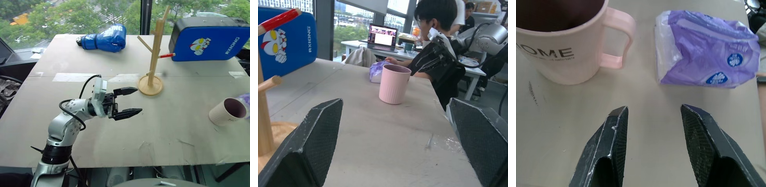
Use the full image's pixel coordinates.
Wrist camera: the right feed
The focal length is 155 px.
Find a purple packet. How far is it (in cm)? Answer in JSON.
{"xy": [707, 55], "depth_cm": 17.0}
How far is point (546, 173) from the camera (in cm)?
14.5
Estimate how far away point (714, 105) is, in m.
0.21
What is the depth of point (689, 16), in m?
0.17
